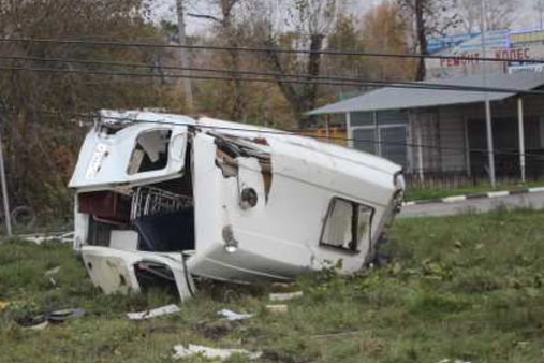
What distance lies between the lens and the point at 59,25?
27.6 m

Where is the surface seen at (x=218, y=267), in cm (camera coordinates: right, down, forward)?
(-64, 103, 1207)

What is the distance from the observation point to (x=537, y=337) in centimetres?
909

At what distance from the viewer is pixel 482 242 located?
15238 millimetres

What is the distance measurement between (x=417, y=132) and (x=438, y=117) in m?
0.96

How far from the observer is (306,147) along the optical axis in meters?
13.1

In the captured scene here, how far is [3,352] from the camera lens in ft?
31.1

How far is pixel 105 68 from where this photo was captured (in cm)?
2701

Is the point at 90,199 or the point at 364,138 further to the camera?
the point at 364,138

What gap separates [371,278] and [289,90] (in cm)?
3196

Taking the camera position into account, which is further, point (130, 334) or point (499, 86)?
point (499, 86)

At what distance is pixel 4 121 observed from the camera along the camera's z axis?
27505 millimetres

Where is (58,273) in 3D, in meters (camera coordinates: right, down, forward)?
(-3.23, 1.39, 15.17)

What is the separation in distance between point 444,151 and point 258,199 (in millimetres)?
24360

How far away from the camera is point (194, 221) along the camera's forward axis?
12.3 metres

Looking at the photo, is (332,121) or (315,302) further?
(332,121)

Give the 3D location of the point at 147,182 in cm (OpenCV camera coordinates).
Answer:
(-148, 1, 1200)

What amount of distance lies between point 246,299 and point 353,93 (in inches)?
1367

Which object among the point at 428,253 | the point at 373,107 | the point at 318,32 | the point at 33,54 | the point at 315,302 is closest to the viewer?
the point at 315,302

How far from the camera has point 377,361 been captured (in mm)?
8606

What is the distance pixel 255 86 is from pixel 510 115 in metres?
9.63

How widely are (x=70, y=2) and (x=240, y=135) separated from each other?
1696 cm

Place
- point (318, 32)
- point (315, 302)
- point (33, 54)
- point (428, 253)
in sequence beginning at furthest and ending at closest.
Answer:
point (318, 32), point (33, 54), point (428, 253), point (315, 302)
